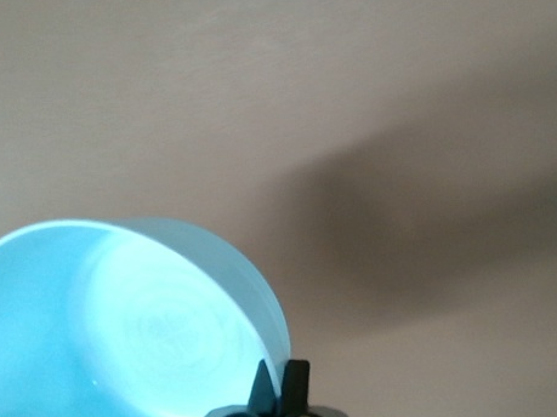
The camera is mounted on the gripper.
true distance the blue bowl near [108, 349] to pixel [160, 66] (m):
0.181
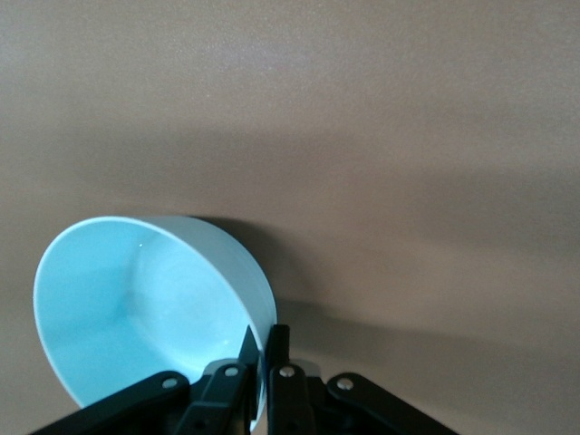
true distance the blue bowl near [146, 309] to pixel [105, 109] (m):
0.109
